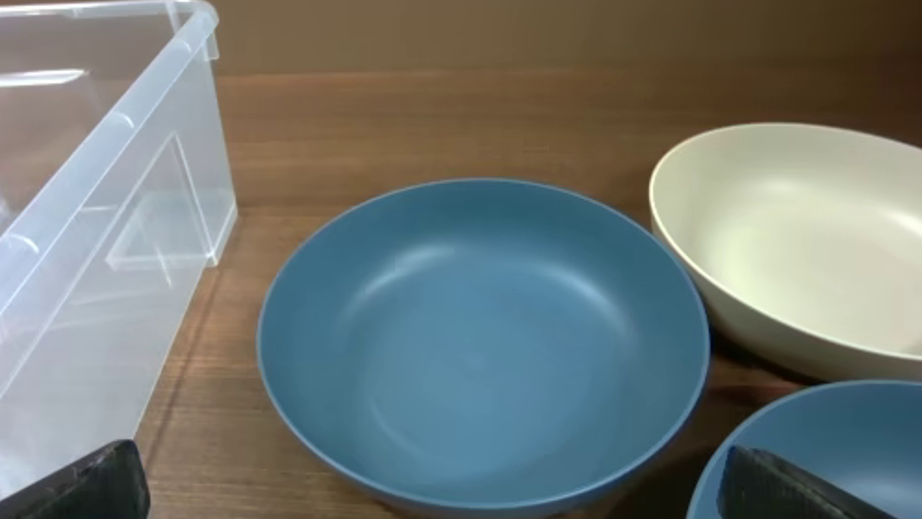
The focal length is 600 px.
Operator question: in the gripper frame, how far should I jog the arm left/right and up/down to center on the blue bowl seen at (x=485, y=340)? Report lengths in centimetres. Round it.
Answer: right: 2 centimetres, then down: 10 centimetres
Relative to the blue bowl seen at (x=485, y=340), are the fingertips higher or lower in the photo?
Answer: lower
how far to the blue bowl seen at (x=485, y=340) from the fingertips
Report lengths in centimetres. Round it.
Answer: approximately 22 centimetres
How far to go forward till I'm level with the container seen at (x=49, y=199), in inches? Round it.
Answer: approximately 5 inches
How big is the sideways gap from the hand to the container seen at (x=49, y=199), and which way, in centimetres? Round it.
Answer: left: 14 centimetres
